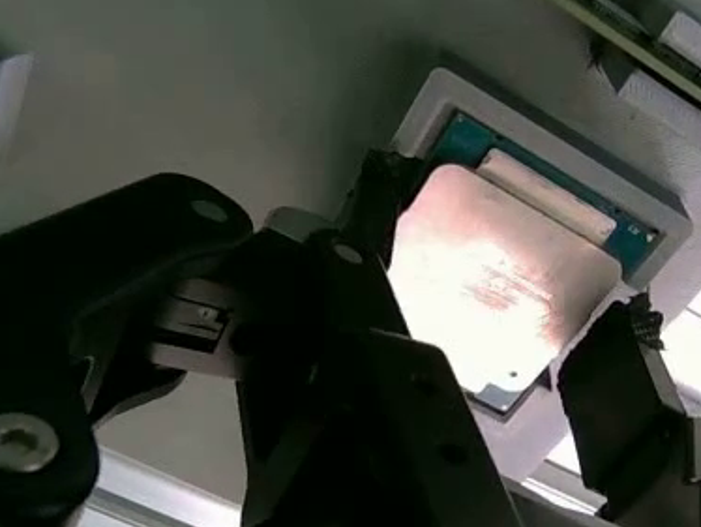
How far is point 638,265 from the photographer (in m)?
0.140

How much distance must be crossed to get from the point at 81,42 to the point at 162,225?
67 millimetres

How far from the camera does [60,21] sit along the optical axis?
0.150m

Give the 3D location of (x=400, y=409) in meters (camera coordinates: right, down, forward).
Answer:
(0.005, 0.016, 0.080)

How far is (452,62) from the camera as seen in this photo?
0.140 metres

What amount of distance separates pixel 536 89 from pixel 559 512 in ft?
0.277

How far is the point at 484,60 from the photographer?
13.9 cm

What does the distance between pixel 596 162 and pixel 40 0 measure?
0.107 m

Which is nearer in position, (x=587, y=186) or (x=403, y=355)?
(x=403, y=355)

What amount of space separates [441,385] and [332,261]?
0.097 feet

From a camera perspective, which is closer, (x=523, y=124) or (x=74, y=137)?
(x=523, y=124)

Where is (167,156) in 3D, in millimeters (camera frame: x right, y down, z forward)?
(-37, -22, 159)

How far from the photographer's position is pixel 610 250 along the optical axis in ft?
0.456

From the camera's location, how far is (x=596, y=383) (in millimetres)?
135

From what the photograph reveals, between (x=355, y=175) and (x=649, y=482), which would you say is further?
(x=355, y=175)

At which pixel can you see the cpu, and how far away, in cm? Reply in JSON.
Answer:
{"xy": [486, 291], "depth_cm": 14.3}

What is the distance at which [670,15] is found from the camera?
112mm

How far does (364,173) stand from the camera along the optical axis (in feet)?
0.452
